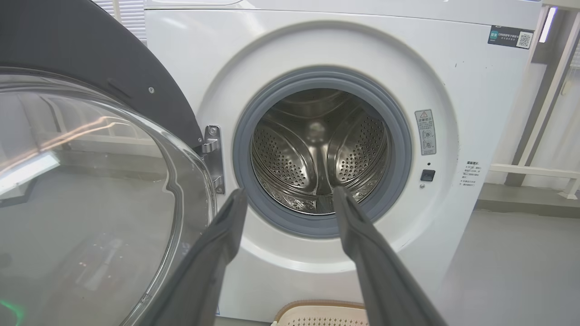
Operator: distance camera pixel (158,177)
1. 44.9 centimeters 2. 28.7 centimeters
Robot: 2.
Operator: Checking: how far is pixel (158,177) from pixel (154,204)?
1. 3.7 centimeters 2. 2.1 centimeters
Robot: 1.
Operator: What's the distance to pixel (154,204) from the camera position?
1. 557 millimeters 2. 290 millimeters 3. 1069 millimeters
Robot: 2.
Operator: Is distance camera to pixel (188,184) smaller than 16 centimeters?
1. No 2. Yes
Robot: 1.
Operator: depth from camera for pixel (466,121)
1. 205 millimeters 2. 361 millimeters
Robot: 2.
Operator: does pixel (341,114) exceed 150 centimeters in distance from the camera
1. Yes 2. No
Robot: 2.
